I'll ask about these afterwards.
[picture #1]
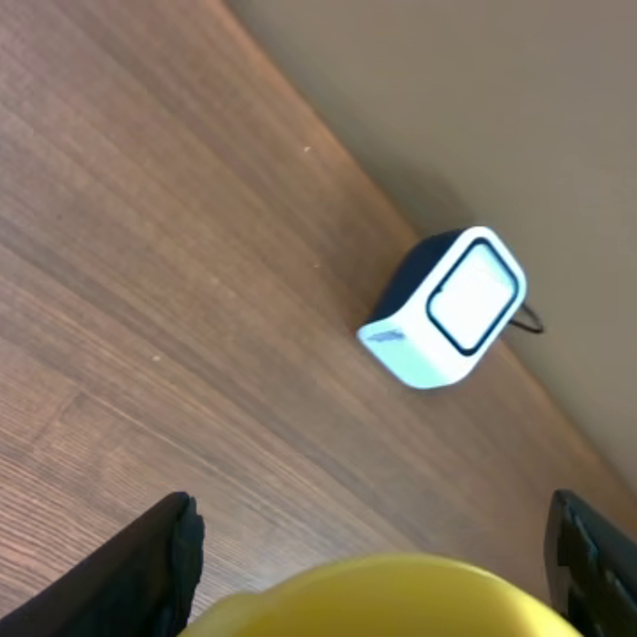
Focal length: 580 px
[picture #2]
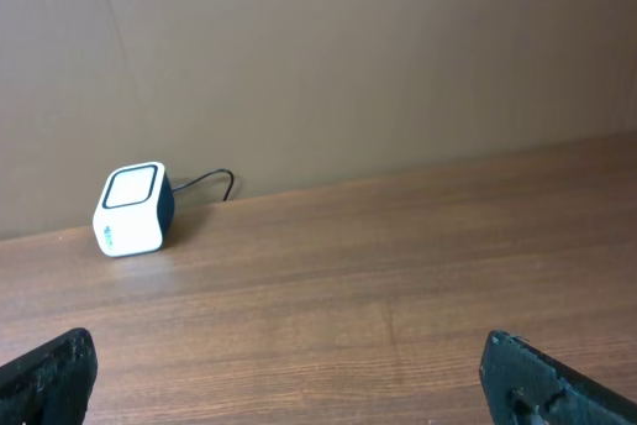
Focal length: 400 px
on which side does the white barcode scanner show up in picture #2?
Left.
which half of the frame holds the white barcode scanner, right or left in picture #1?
Right.
